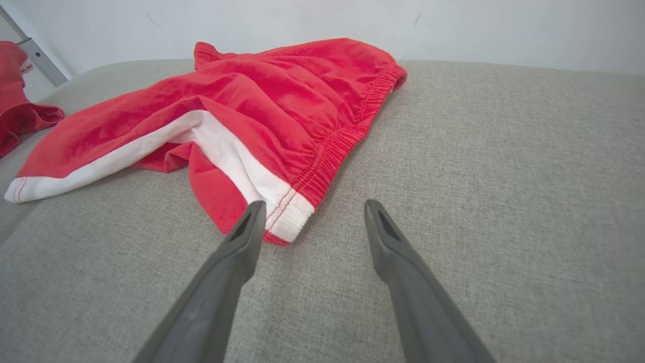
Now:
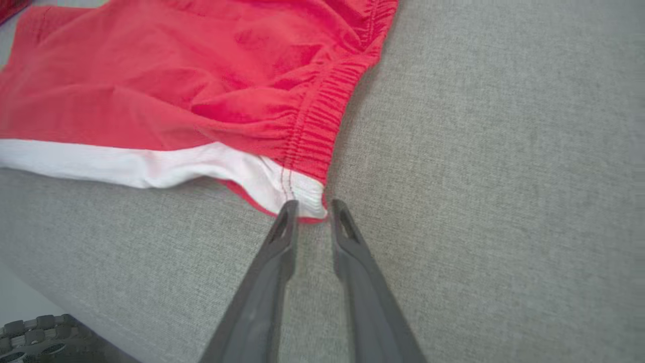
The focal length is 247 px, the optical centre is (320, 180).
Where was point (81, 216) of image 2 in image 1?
out of view
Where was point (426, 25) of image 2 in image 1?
[464, 236]
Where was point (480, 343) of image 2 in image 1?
out of view
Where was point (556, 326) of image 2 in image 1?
out of view
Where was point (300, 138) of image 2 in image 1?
moved
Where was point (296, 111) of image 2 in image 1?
moved
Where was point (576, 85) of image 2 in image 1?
out of view
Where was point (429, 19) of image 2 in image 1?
[466, 224]
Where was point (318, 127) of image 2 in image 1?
moved
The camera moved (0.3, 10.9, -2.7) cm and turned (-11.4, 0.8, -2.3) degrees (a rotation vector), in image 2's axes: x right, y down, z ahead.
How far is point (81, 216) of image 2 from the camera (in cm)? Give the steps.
In image 1: out of view, so can't triangulate
Depth ≈ 14.7 cm
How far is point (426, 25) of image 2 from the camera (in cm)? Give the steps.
In image 1: (464, 236)
Lens distortion: small
With the camera's turn undone = (464, 236) rotated by (11.4, -0.8, 2.3) degrees = (454, 191)
Parallax in y = 191 - 25 = 166 px
Pixels from centre = 191 - 180 = 11 px
Depth = (focal length * move down - pixels from centre * move ahead) / parallax = (247 * 10.9 - 11 * (-2.7)) / 166 = (2692.3 - (-29.7)) / 166 = 2722 / 166 = 16.4 cm
